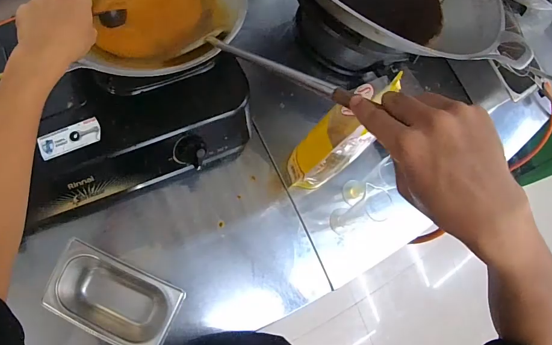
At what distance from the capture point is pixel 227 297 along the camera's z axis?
1.873 feet

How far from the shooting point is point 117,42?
1.574ft

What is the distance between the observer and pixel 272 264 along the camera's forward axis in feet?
1.97

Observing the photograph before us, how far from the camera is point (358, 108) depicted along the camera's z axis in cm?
28.8

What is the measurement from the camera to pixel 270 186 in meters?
0.65

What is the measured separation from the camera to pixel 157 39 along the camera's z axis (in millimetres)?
500

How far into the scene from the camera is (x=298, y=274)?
24.01 inches
